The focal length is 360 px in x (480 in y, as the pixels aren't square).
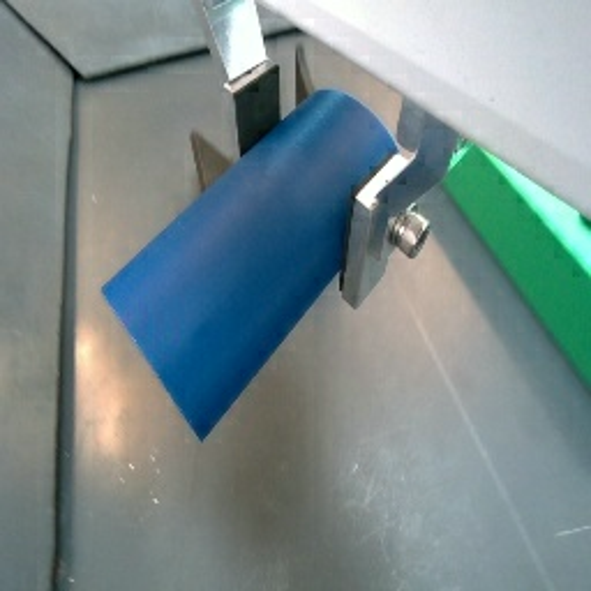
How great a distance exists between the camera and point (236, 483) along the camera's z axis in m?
0.216

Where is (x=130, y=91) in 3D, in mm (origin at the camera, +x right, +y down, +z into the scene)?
(-184, -178, 416)

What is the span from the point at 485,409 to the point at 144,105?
0.400m

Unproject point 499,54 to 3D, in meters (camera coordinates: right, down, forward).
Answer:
(0.031, -0.026, 0.052)

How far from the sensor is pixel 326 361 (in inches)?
9.90

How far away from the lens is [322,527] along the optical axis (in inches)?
8.02

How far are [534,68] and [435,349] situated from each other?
221 millimetres

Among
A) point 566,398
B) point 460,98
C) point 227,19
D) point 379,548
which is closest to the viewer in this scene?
point 460,98

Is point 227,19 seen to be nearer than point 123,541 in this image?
Yes

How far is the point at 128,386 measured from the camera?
0.248 meters

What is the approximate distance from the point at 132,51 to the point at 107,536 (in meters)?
0.400

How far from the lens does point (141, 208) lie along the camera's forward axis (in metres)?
0.326

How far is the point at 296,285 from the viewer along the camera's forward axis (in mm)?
111

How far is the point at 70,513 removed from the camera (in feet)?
0.693

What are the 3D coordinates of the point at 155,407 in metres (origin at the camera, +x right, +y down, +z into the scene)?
(-0.089, 0.056, 0.240)

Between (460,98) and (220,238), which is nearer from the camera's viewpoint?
(460,98)

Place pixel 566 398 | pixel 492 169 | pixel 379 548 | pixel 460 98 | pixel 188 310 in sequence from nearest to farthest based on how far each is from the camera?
pixel 460 98 < pixel 188 310 < pixel 379 548 < pixel 566 398 < pixel 492 169

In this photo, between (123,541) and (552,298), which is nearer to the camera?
(123,541)

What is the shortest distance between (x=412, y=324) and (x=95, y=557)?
0.228 meters

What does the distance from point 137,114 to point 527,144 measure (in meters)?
0.419

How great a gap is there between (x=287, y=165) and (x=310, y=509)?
156mm

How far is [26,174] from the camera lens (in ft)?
1.003

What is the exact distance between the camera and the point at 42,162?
12.79 inches
